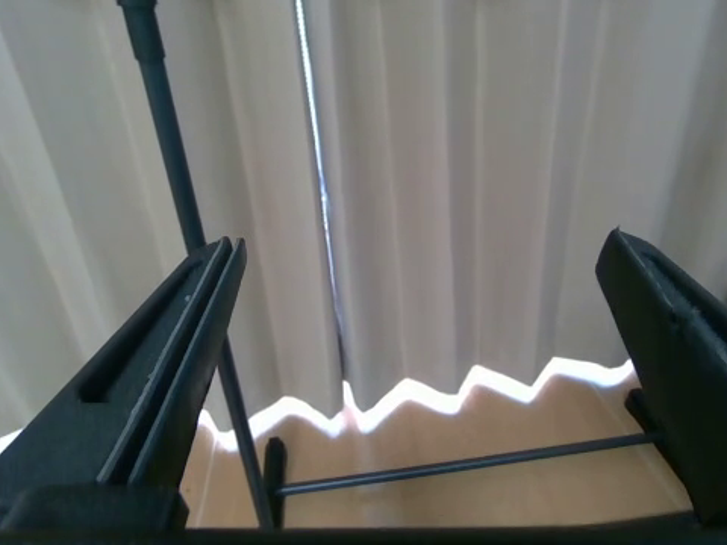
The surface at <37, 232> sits 83.4cm from the camera.
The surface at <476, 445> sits 97.0cm from the camera.
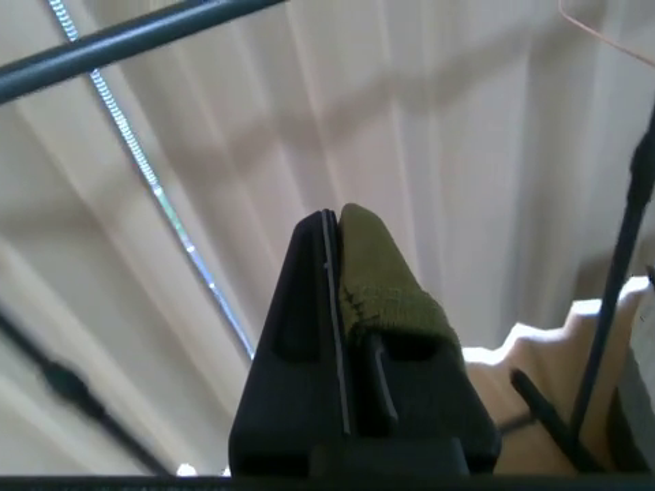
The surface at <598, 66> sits 77.3cm from the camera.
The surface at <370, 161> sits 74.6cm from the camera.
